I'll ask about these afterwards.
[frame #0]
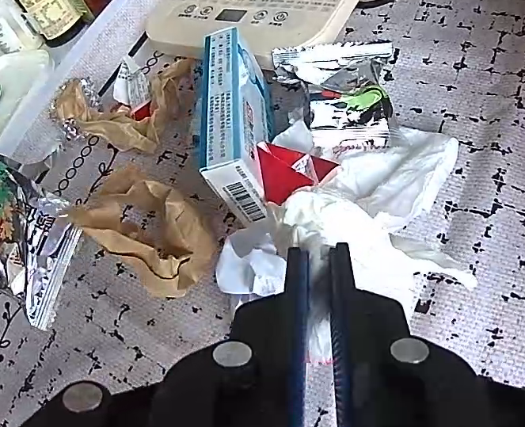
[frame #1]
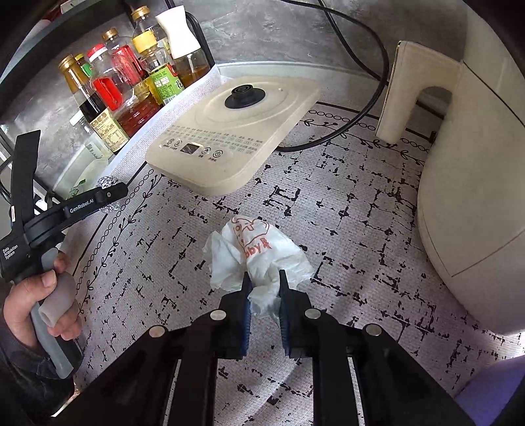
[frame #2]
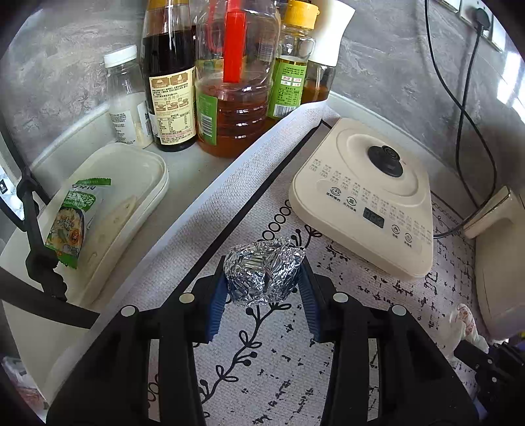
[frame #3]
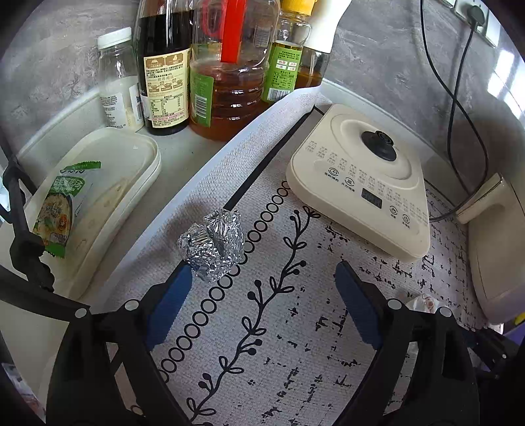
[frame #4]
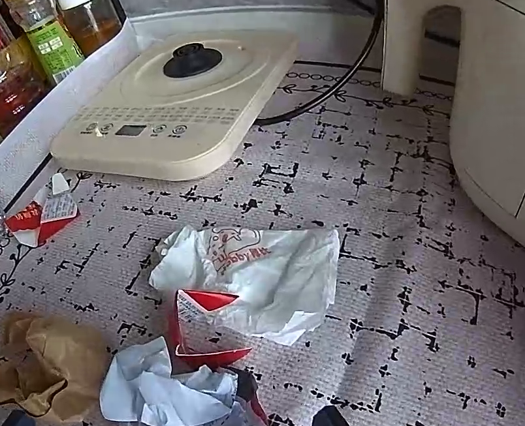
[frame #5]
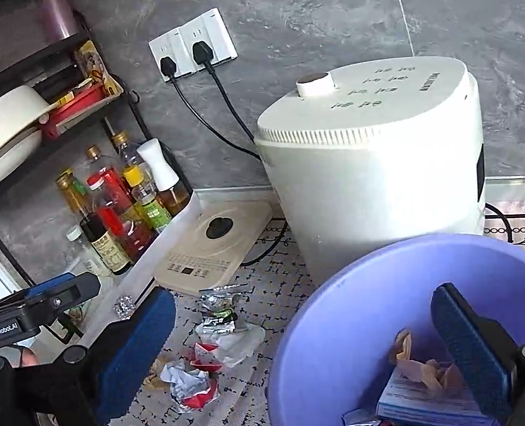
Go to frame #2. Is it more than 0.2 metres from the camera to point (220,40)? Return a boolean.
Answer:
False
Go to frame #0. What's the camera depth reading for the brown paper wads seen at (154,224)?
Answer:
0.260 metres, roughly.
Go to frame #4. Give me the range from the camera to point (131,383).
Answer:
Roughly 0.122 metres from the viewpoint.
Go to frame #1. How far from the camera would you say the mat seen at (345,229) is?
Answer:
The mat seen at (345,229) sits about 0.154 metres away.
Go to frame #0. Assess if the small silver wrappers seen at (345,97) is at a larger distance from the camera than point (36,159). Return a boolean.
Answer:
False
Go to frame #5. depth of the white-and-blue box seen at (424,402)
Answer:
It's roughly 0.209 metres from the lens.
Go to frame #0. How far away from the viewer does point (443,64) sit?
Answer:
Depth: 0.290 metres.
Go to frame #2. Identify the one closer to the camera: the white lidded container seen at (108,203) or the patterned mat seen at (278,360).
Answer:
Pretty sure it's the patterned mat.
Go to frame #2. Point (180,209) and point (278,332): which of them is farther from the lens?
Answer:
Farther: point (180,209)
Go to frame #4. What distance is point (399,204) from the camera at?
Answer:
Maybe 0.244 metres.
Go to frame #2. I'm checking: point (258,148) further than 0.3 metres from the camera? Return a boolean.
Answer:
False
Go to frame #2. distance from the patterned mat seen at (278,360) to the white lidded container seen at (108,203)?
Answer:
I'd say 0.195 metres.
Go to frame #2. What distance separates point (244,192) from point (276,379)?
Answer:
0.164 metres
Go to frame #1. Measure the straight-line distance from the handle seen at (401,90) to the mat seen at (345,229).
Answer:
My estimate is 0.130 metres.
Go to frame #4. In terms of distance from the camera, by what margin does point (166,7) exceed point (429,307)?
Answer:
Something like 0.230 metres.
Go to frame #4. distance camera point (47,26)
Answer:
I'd say 0.346 metres.
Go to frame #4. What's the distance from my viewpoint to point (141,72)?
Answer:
Around 0.375 metres.
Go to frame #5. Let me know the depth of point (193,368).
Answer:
Close to 0.411 metres.
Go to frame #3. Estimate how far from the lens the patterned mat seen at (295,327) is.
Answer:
0.123 metres, roughly.
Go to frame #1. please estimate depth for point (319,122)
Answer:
I'd estimate 0.222 metres.
